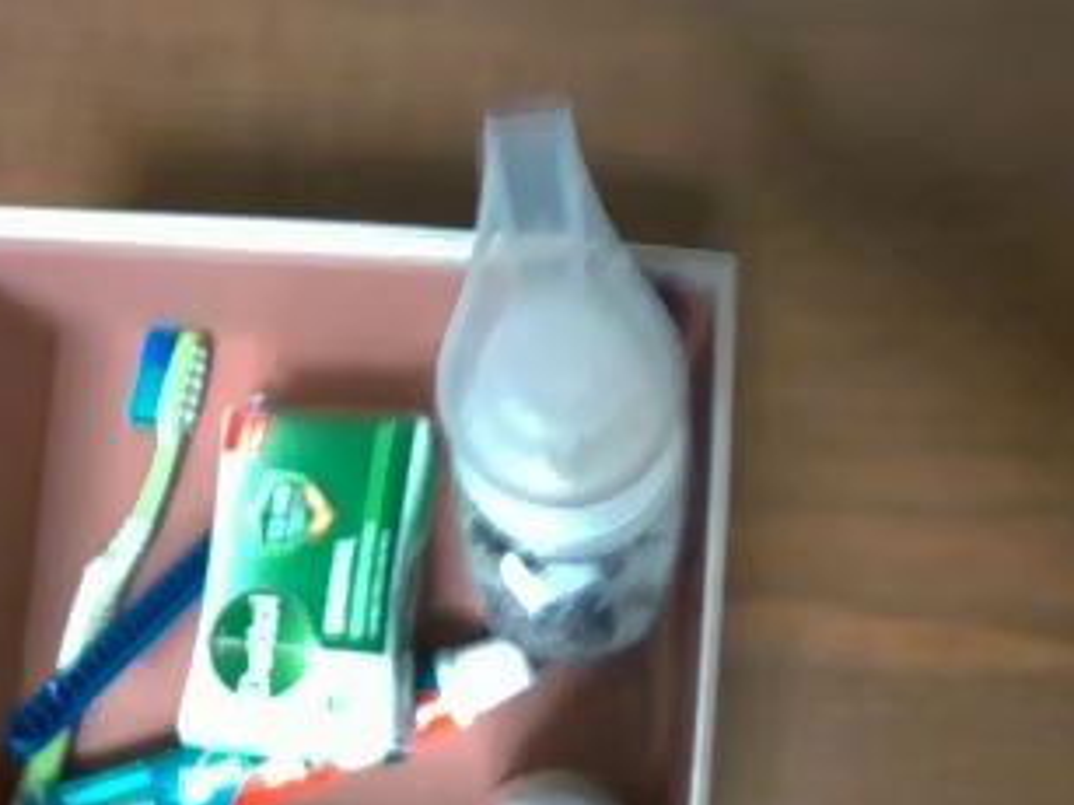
> How wide do my fingers need to spread to hold the bottle at 564,358 (m)?
0.036m.
> Estimate how far from the lens the bottle at 564,358 is. (Unit: m)
0.159m.
> Estimate the real-world distance between the bottle at 564,358 and the toothbrush at 176,348. (Unit: m)
0.198m.
